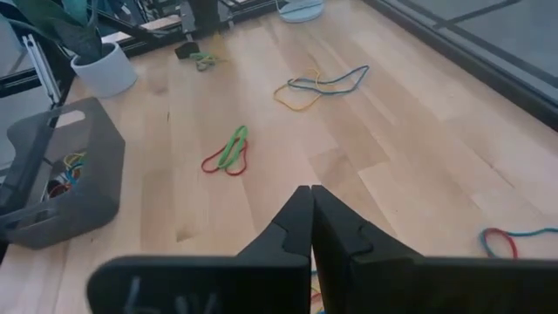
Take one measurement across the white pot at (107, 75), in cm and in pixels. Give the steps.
Physical size ≈ 9.5 cm
Edge pixels: (83, 81), (128, 59)
Apparent size = √((128 − 83)² + (81 − 59)²) = 50 px
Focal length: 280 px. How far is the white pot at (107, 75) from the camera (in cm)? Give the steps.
Distance = focal length × physical size / apparent size = 280 × 9.5 / 50 = 53.2 cm
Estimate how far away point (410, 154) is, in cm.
35.5
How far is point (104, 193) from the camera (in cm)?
35.4
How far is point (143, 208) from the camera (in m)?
0.37
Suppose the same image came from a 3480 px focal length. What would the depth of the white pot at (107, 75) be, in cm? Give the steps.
Distance = focal length × physical size / apparent size = 3480 × 9.5 / 50 = 661.2 cm
